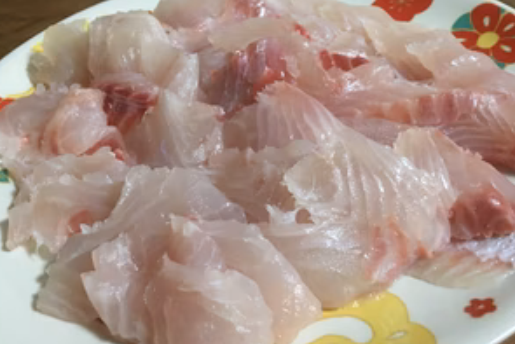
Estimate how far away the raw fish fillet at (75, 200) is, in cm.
19.7
